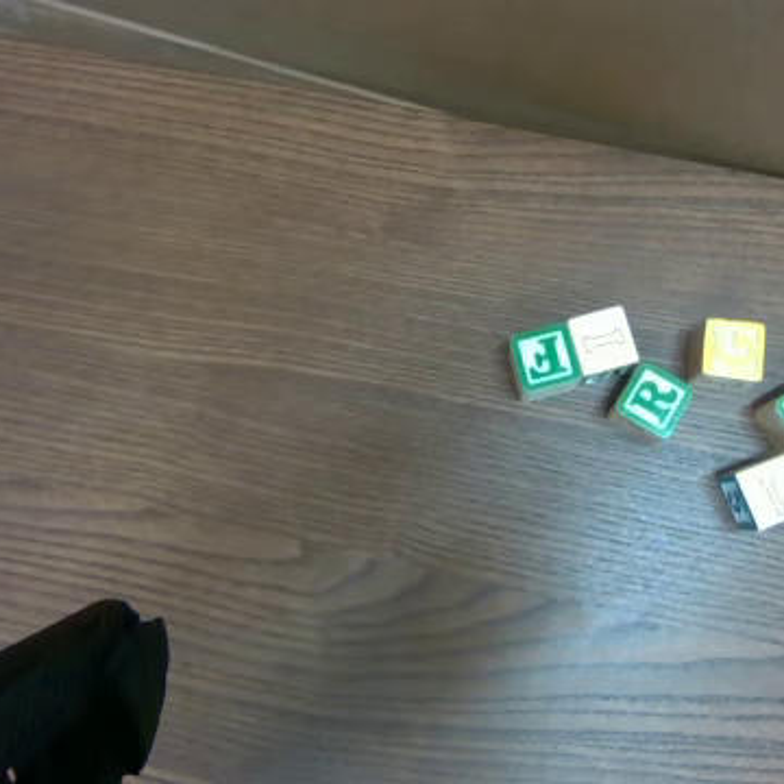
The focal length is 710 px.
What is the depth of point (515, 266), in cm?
39.8
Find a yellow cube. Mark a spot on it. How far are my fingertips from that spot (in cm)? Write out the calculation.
Where the fingertips would meet: pixel (482, 644), depth: about 9.5 cm
Yellow cube: pixel (728, 345), depth: about 35.6 cm
Ahead = object depth - fingertip depth = 35.6 - 9.5 = 26.1 cm
Right of the fingertips: about 12.1 cm
Down from the fingertips: about -5.8 cm
Total distance = sqrt(ahead^2 + right^2 + down^2) = sqrt(26.1^2 + 12.1^2 + (-5.8)^2) = 29.3 cm
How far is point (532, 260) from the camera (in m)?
0.398
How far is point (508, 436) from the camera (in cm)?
38.0
